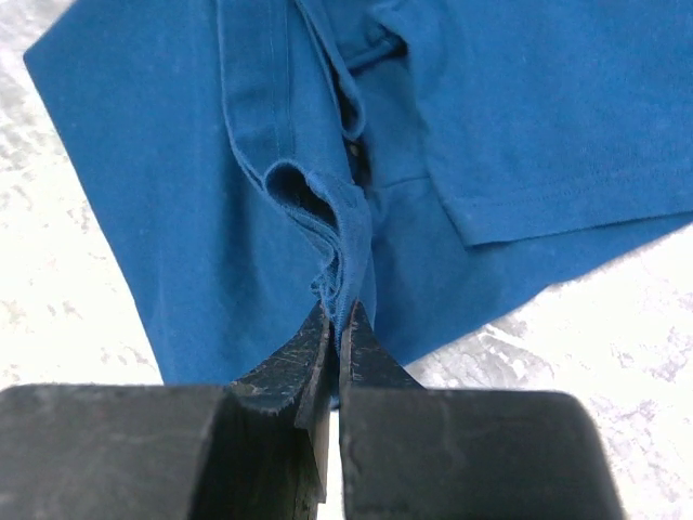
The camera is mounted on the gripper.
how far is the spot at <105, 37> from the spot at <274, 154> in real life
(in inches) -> Around 5 in, point to point.
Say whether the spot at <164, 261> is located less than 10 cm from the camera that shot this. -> No.
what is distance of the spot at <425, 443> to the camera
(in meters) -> Estimated at 0.03 m.
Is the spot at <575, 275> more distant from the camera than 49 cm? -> No.
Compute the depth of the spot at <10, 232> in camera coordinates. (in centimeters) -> 26 cm from the camera.
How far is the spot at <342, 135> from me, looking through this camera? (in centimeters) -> Maybe 21 cm.
